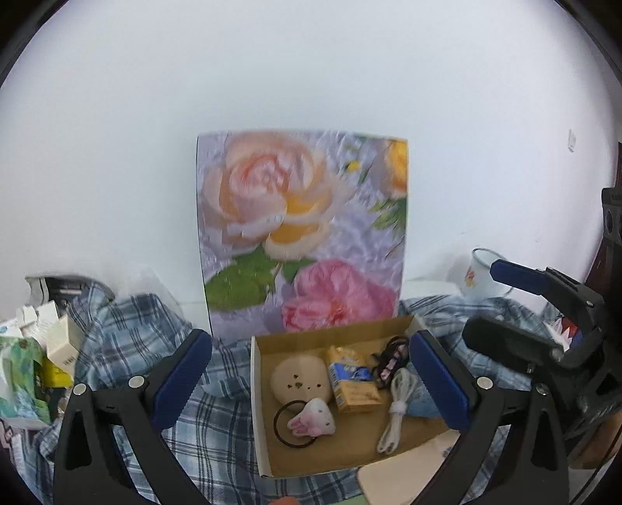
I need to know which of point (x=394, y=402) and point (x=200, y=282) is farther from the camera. Farther: point (x=200, y=282)
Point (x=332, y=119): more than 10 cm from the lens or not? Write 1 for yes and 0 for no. 1
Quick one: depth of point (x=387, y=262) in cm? Somewhere near 34.3 cm.
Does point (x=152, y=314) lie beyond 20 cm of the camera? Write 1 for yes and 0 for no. 1
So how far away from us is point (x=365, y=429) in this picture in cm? The camera is 22.2 cm from point (x=365, y=429).
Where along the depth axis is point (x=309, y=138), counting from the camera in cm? It's 28.4 cm away.
